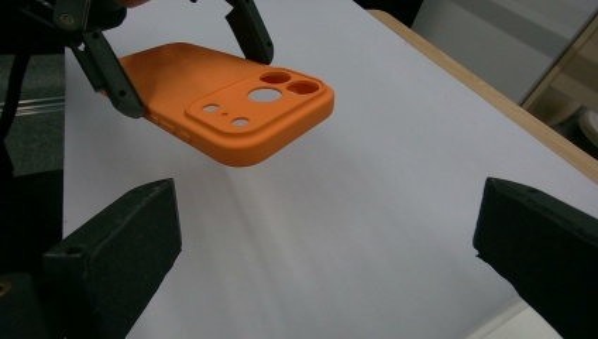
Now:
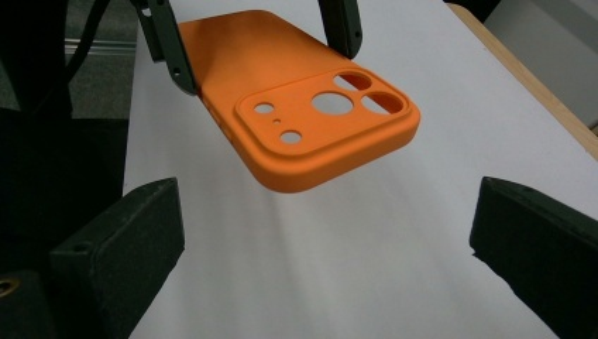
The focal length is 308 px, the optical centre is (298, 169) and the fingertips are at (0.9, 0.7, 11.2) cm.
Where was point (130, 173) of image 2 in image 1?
[68, 208]
